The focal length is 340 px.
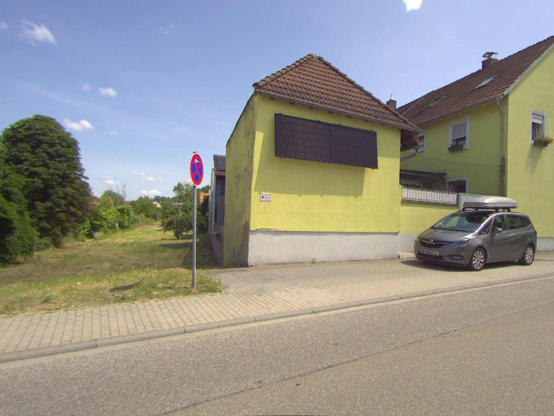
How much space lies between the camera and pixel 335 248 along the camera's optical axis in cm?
1007

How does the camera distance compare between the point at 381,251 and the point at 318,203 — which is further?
the point at 381,251

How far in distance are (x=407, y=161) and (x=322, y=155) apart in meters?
11.5

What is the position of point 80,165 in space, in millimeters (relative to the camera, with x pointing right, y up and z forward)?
(-19598, 4031, 35058)

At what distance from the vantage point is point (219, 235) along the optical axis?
66.7ft

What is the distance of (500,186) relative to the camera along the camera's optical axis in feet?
44.7

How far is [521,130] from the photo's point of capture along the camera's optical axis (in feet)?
46.0

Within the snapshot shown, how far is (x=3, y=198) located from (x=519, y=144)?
27135mm

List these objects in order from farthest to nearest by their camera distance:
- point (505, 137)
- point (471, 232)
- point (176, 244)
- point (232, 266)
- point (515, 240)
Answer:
1. point (176, 244)
2. point (505, 137)
3. point (515, 240)
4. point (471, 232)
5. point (232, 266)

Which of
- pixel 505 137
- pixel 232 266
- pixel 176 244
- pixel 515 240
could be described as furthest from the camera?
pixel 176 244

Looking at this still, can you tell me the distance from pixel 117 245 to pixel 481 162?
32040 mm

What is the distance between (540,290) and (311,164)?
6000 millimetres

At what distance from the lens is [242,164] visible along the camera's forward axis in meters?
10.3

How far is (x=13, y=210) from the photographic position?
69.4ft

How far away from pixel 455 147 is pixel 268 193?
36.9ft

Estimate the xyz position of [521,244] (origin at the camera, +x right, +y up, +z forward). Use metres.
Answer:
(7.60, -1.09, 10.28)

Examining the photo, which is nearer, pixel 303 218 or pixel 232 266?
pixel 232 266

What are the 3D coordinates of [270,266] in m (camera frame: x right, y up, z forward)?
(-0.16, -1.48, 9.02)

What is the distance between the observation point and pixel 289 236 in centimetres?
946

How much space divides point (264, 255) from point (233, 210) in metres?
3.09

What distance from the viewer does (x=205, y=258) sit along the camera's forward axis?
22.0m

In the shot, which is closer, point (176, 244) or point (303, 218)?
point (303, 218)

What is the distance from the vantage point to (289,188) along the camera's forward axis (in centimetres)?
940
